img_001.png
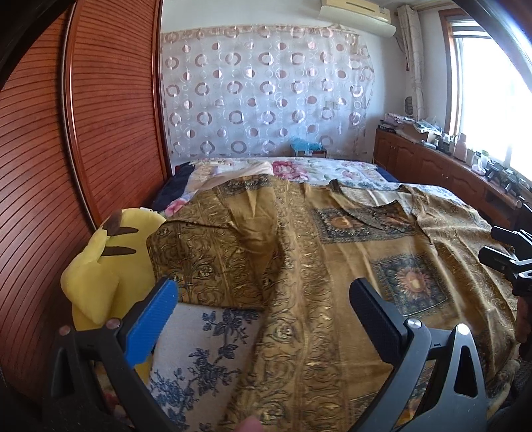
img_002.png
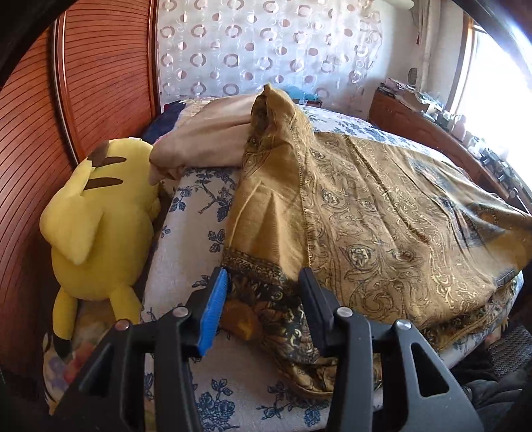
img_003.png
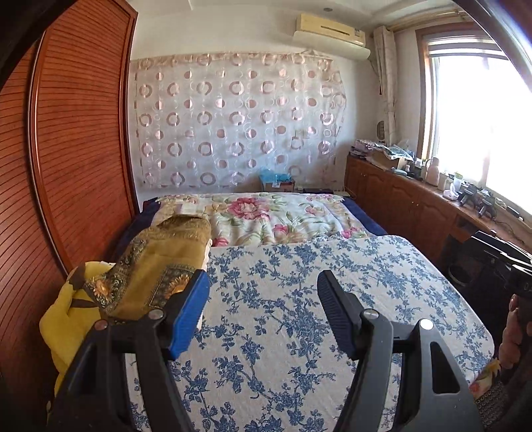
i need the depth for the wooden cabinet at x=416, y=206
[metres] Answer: 1.26 m
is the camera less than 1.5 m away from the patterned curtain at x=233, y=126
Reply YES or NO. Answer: NO
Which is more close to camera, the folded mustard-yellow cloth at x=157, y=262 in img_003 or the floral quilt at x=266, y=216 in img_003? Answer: The folded mustard-yellow cloth
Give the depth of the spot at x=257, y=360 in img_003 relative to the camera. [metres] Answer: 0.23 m
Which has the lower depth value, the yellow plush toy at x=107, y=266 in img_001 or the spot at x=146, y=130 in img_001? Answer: The yellow plush toy at x=107, y=266 in img_001
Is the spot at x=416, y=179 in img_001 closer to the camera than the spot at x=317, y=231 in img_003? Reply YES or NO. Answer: NO
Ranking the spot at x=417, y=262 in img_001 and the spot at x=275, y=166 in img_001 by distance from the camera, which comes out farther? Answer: The spot at x=275, y=166 in img_001
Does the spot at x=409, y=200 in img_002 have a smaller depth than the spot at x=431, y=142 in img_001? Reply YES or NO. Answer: YES
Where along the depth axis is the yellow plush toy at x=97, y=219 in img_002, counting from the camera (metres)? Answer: 0.24 m
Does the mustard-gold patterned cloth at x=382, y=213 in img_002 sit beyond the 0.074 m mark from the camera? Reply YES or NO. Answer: YES
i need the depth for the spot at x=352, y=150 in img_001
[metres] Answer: 2.05 m
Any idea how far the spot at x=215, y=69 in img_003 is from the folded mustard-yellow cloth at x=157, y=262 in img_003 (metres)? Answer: 2.00 m
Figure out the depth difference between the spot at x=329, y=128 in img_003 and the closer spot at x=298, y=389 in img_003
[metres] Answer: 1.78 m
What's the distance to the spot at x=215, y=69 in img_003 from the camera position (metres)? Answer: 1.55 m
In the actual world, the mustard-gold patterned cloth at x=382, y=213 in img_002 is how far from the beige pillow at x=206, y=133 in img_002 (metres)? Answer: 0.21 m
